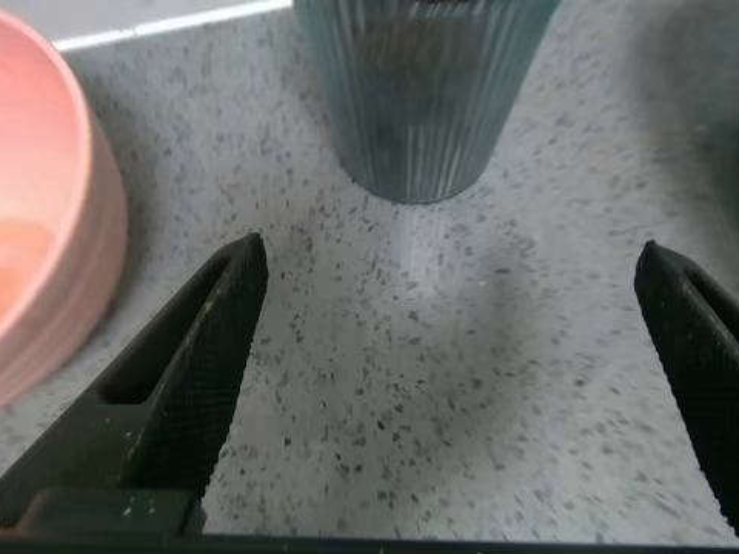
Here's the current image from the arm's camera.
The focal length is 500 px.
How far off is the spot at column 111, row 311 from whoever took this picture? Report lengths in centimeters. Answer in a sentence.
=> The spot at column 111, row 311 has a depth from the camera of 20.4 cm.
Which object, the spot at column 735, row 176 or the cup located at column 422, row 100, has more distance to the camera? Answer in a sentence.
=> Of the spot at column 735, row 176 and the cup located at column 422, row 100, the one with the larger depth is the spot at column 735, row 176.
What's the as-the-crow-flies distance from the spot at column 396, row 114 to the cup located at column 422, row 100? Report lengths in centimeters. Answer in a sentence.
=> The spot at column 396, row 114 and the cup located at column 422, row 100 sit about 1.1 cm from each other.
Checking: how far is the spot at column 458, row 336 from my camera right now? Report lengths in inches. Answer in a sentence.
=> Along the camera's viewing axis, the spot at column 458, row 336 is 7.4 in out.
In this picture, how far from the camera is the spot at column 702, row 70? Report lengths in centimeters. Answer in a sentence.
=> The spot at column 702, row 70 has a depth from the camera of 23.2 cm.
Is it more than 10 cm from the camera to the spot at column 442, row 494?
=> yes
